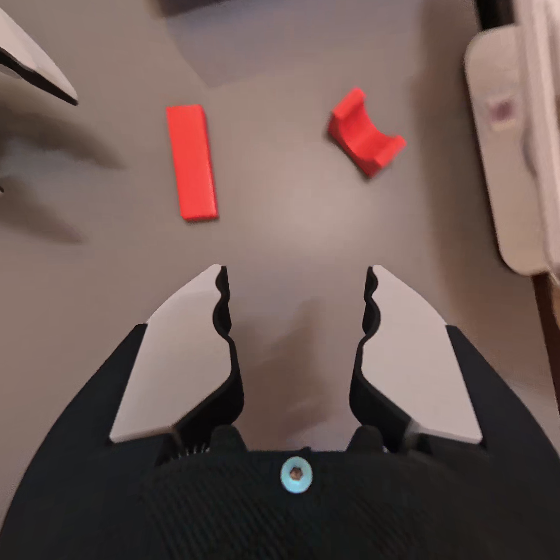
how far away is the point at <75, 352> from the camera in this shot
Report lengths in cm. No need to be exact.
26 cm.
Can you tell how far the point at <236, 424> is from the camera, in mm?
267 mm.
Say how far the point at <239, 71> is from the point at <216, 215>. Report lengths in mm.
130 mm.
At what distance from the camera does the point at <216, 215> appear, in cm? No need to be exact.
24 cm.
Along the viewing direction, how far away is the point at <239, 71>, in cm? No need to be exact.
25 cm.
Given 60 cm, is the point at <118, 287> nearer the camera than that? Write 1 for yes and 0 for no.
1
